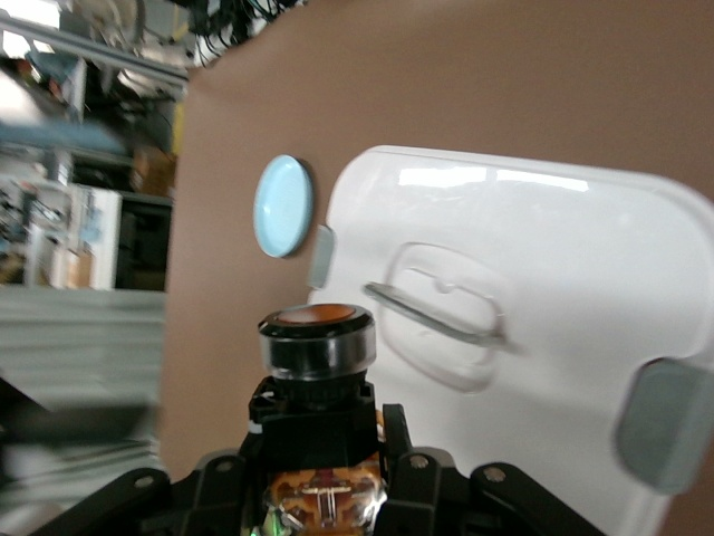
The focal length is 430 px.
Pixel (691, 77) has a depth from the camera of 340 millimetres.
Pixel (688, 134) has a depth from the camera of 338 millimetres.
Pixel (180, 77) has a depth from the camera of 1345 millimetres.
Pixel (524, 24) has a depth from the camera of 451 millimetres.
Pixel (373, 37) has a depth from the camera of 642 millimetres.
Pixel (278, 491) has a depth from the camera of 122 millimetres.
